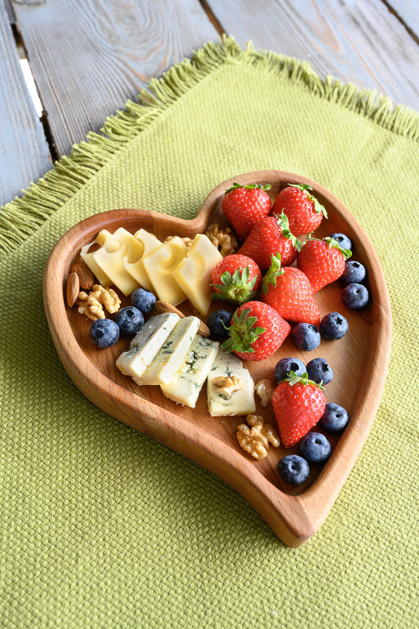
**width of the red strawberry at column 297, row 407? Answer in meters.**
0.030 meters

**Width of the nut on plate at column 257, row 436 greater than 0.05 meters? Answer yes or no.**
No

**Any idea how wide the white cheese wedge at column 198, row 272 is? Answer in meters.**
0.023 meters

